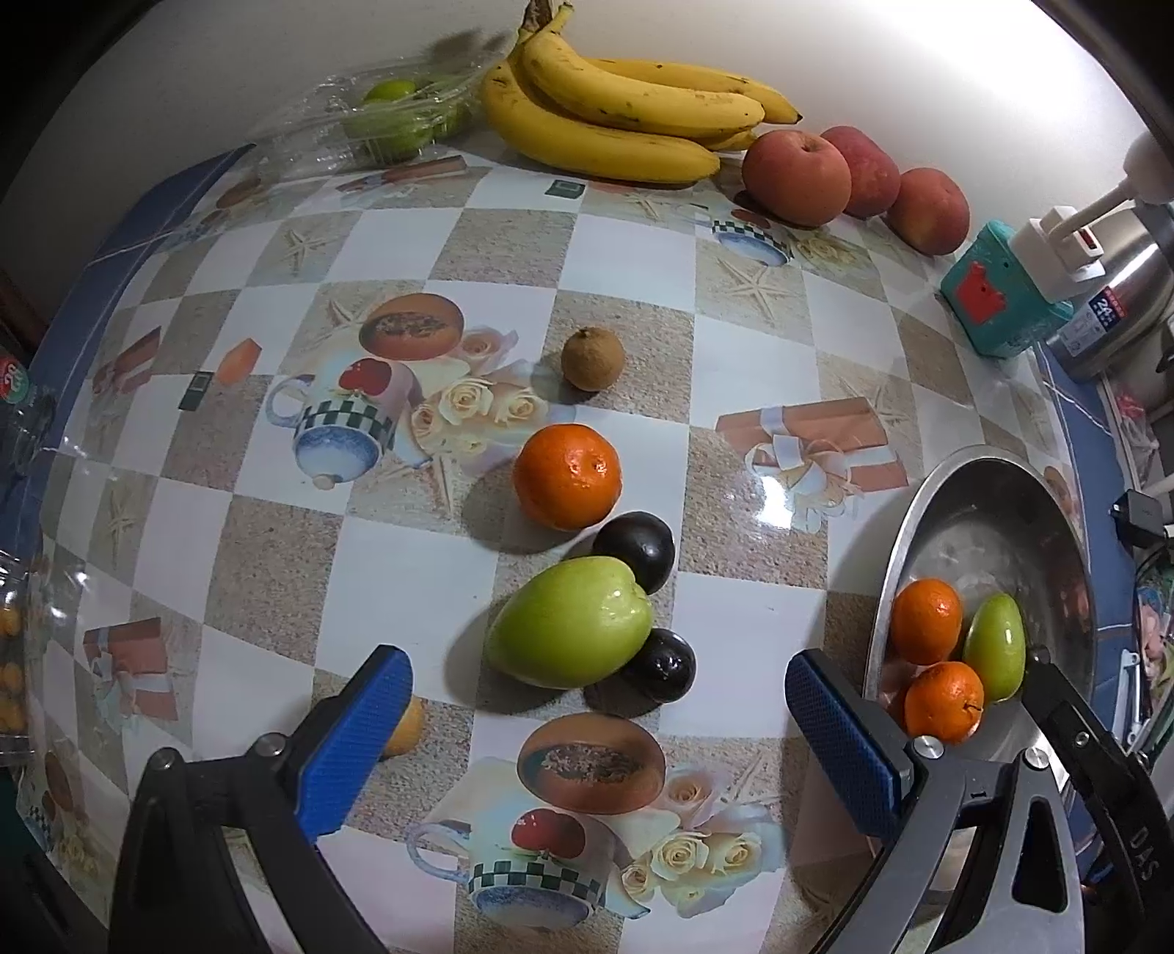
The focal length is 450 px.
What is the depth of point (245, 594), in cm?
14.7
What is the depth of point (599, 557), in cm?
13.4
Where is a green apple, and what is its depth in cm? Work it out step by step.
Location: (580, 617)
Edges: (535, 576), (599, 679)
Size in pixels = sqrt((599 - 535)^2 + (679 - 576)^2) = 121 px
True size ≈ 3.6 cm
Distance from the camera = focal length * true size / size in pixels = 450 * 3.6 / 121 = 13.4 cm
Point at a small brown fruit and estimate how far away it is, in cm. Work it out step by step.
Location: (593, 356)
Edges: (569, 382), (616, 335)
Size in pixels = sqrt((616 - 569)^2 + (382 - 335)^2) = 66 px
True size ≈ 2.6 cm
Distance from the camera = focal length * true size / size in pixels = 450 * 2.6 / 66 = 17.7 cm
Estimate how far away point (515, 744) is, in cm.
14.4
